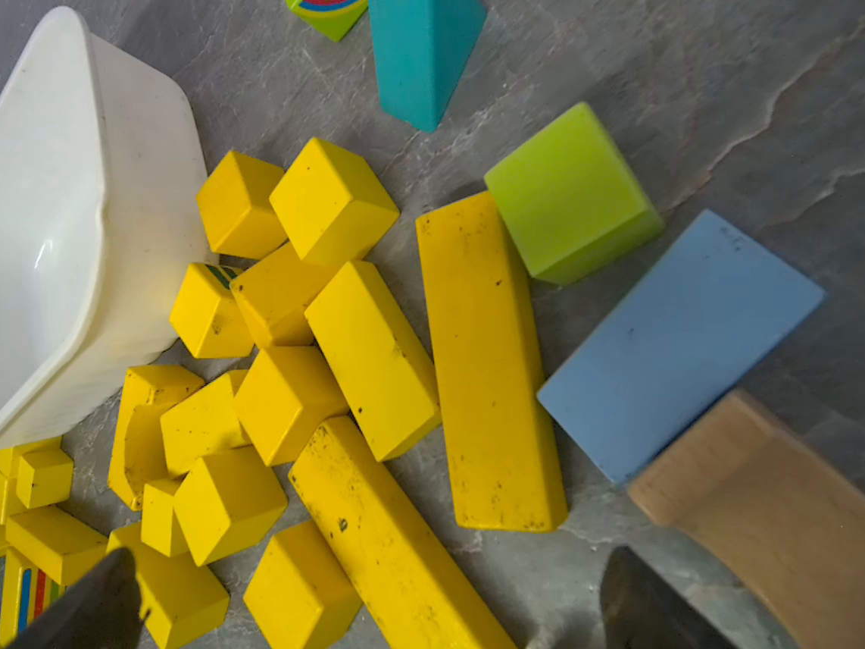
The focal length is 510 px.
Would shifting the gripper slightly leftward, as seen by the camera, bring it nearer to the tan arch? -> no
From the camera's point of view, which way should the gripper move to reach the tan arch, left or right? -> right
